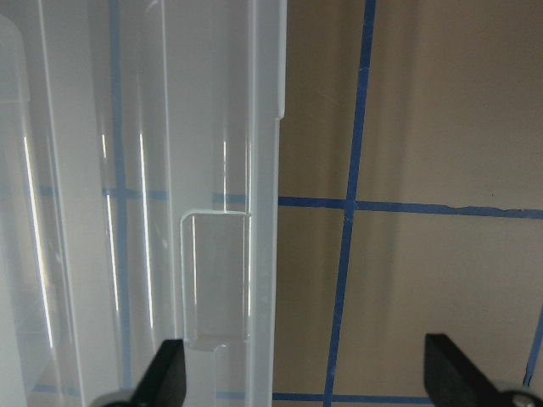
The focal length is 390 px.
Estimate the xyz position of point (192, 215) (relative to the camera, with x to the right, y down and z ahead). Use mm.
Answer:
(-89, 16, 411)

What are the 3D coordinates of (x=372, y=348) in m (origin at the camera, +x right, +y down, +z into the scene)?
(0.111, 0.171, 0.455)

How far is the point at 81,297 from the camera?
16.90 inches

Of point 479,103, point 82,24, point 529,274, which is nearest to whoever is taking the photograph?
point 82,24

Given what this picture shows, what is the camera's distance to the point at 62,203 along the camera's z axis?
0.403 metres

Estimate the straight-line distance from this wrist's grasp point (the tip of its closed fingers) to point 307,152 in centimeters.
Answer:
26.3

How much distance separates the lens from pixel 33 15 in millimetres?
360

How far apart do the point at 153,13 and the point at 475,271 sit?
42.6 cm

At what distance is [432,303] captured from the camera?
1.455 feet

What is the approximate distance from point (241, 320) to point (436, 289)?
222mm

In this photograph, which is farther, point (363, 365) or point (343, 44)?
point (363, 365)

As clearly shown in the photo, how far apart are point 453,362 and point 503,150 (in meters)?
0.347

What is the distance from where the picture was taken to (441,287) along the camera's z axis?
43.9 cm

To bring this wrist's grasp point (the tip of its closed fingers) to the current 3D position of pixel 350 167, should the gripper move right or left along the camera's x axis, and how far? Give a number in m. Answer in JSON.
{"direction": "right", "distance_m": 0.065}

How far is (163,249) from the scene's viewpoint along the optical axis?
41.9 centimetres

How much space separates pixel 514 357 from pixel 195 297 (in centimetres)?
38.2

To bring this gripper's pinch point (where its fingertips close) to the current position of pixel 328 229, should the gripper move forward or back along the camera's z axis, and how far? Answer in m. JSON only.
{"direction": "forward", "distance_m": 0.259}

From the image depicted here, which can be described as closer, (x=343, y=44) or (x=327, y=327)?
(x=343, y=44)

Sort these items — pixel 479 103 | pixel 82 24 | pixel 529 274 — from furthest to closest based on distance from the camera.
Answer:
1. pixel 529 274
2. pixel 479 103
3. pixel 82 24

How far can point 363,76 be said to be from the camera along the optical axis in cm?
38.2

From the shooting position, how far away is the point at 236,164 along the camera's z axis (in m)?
0.399

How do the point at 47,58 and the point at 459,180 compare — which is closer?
the point at 47,58

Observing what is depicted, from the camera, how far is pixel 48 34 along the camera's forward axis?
364mm

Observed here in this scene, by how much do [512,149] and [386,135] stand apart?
13.3cm

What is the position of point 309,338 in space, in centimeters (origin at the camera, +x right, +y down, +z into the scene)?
(3.7, 15.8, 45.0)

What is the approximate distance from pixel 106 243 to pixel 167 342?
31.0 centimetres

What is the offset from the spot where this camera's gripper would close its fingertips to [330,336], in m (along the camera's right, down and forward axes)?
(0.051, 0.095, 0.290)
